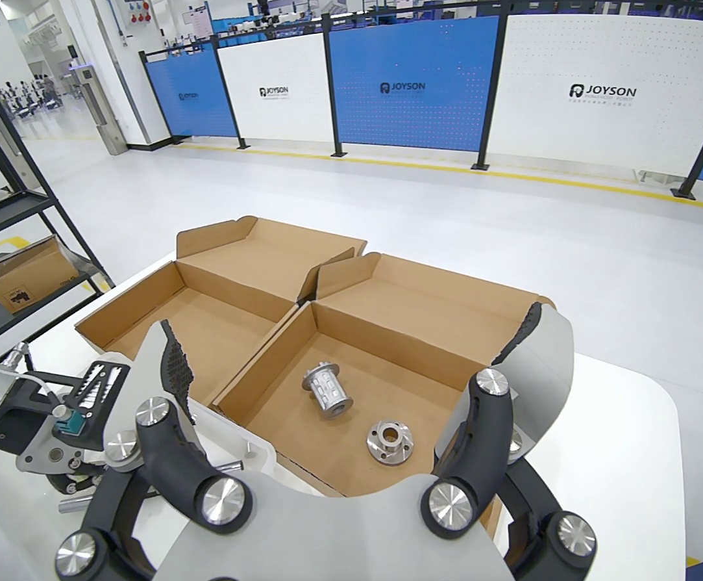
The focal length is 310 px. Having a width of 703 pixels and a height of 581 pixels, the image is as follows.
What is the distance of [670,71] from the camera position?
75.11 inches

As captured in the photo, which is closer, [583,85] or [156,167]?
[583,85]

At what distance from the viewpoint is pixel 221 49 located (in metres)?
3.164

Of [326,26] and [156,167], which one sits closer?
[326,26]

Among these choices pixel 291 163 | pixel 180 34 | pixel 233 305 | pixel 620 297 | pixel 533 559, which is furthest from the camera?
pixel 180 34

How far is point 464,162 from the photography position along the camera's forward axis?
2.925m

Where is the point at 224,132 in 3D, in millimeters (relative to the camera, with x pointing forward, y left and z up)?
(3755, 1521, 1892)

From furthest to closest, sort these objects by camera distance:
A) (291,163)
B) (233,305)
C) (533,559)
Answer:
(291,163) > (233,305) > (533,559)

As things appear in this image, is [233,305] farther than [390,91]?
No

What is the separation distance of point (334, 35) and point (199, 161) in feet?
6.493

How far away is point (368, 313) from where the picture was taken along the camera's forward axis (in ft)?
1.633

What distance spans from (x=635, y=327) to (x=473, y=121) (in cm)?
214.0

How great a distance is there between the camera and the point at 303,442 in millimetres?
401

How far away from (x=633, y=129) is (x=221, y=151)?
4.109 meters

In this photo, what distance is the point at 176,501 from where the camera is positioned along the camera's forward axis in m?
0.064

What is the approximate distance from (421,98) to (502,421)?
10.580 ft

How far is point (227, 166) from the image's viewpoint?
10.995ft

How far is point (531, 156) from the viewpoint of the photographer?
2660 mm

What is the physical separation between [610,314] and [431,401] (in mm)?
1485

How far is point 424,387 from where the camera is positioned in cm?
45.0

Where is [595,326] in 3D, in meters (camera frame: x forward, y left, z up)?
(1.360, -1.118, -0.168)

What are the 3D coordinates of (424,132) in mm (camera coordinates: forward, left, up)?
(2892, -691, 1474)

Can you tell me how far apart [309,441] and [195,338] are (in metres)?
0.287
